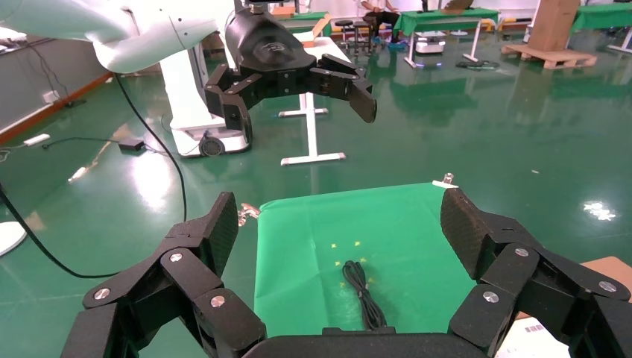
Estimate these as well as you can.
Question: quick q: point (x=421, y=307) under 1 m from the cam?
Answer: Yep.

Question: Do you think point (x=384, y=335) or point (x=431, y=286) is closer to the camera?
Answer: Going with point (x=384, y=335).

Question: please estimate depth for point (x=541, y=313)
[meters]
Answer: Roughly 0.098 m from the viewpoint.

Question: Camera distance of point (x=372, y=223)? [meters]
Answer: The depth is 0.859 m.

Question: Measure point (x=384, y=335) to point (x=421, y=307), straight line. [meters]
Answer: That's roughly 0.642 m.

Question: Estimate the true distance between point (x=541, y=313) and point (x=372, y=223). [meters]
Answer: It's about 0.768 m.

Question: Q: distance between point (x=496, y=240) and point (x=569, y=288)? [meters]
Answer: Best guess: 0.023 m.

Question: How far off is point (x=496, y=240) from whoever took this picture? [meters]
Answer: The camera is 0.107 m from point (x=496, y=240).

